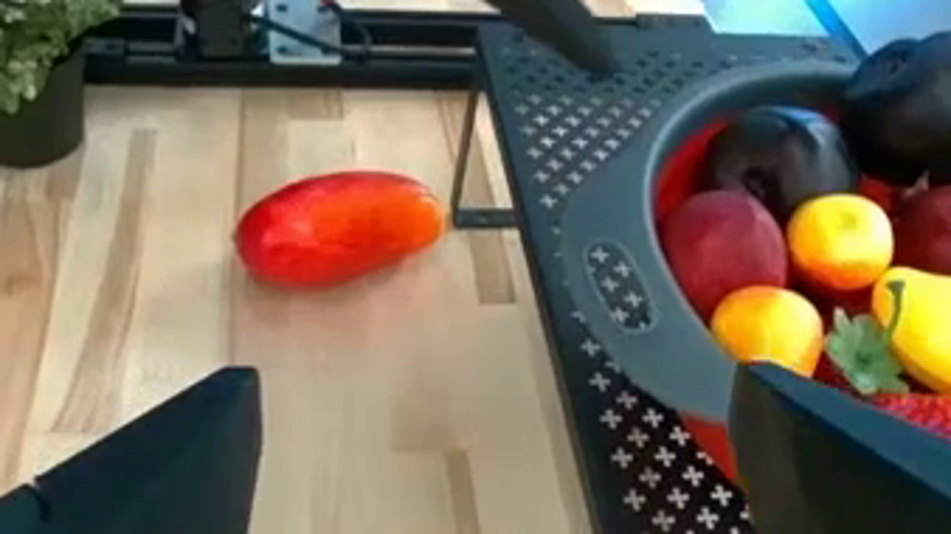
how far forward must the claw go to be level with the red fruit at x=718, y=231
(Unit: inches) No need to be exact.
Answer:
7 in
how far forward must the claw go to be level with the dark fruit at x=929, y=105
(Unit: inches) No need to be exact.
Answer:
8 in
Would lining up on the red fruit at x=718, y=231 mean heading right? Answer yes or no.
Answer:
Yes
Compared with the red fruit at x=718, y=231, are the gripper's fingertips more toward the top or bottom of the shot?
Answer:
Bottom
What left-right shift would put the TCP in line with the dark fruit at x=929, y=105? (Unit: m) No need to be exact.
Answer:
Right by 0.16 m
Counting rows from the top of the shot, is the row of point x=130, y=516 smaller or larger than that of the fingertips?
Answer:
Larger
